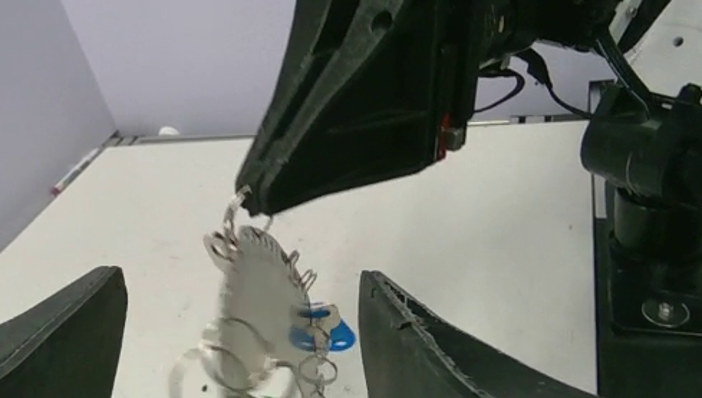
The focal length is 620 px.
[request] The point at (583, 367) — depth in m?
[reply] roughly 0.480 m
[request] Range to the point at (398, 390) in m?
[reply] roughly 0.103 m
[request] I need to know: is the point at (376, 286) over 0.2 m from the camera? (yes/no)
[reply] no
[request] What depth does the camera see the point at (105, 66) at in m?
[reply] roughly 0.986 m
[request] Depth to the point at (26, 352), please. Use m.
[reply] roughly 0.084 m
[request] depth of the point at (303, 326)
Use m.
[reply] roughly 0.219 m
